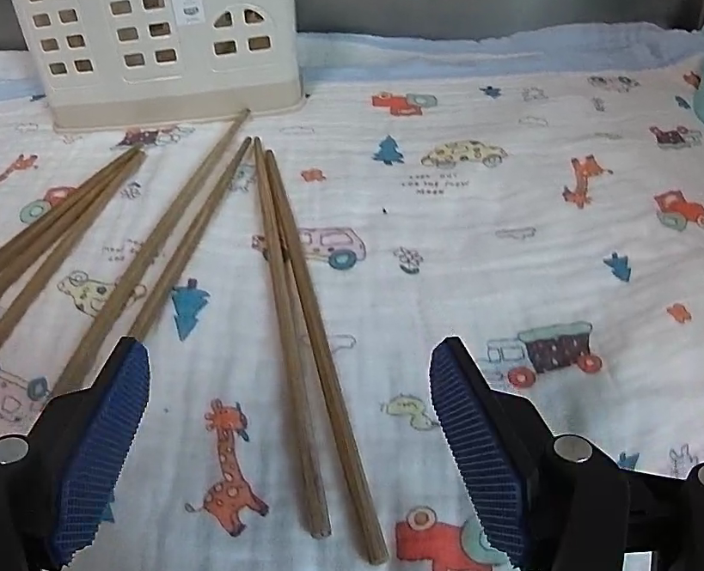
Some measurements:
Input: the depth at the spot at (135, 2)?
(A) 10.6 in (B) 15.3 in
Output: (A) 10.6 in
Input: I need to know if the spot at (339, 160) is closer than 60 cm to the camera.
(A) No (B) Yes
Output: (B) Yes
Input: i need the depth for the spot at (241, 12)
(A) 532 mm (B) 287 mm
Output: (B) 287 mm
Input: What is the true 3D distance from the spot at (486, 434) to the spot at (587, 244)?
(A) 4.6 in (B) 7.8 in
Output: (B) 7.8 in
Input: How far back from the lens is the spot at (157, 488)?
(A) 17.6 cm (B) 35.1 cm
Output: (A) 17.6 cm
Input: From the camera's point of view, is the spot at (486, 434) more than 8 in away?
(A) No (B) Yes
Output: (A) No
